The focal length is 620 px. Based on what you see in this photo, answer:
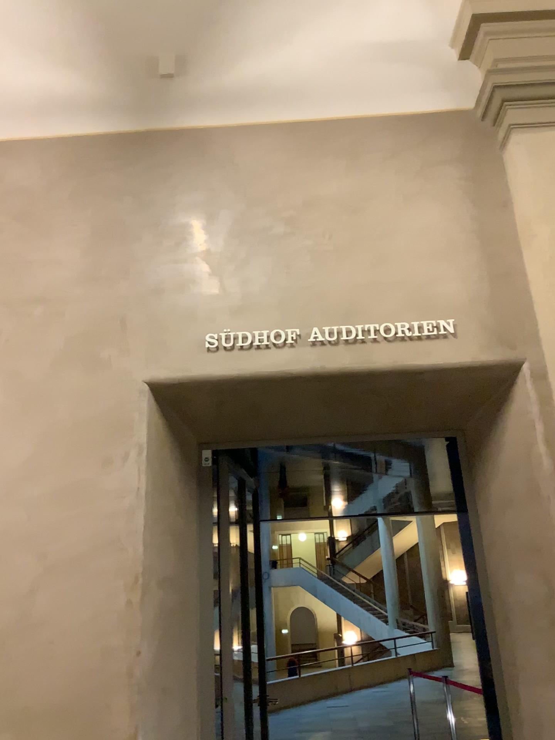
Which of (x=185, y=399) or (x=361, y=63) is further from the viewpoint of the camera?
(x=361, y=63)

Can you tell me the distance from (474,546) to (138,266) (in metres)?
2.28

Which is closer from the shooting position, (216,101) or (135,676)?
(135,676)

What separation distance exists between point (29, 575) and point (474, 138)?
3118 millimetres

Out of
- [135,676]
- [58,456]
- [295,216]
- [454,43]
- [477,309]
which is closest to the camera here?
[135,676]

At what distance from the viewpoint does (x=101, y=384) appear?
2.95 m

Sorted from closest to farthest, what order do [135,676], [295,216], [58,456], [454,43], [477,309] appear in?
[135,676]
[58,456]
[477,309]
[295,216]
[454,43]

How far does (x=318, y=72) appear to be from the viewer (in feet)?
11.7

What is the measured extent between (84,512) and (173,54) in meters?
2.67

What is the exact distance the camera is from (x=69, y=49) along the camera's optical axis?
145 inches

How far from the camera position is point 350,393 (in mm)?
3094

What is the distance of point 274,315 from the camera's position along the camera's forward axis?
305 cm

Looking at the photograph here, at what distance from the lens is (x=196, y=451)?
335 cm

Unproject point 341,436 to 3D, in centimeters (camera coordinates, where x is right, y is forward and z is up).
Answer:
(36, 338, -41)

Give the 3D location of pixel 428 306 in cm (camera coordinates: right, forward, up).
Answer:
(75, 304, 28)

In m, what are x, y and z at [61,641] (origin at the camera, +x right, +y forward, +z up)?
(-0.90, 2.56, -1.16)

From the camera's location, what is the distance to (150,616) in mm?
2680

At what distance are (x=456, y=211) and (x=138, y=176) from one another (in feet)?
5.63

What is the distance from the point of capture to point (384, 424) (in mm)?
3320

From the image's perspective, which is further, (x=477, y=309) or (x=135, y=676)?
(x=477, y=309)

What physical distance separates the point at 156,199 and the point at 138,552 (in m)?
1.81

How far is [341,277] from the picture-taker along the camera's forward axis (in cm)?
311

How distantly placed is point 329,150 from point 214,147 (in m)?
0.64
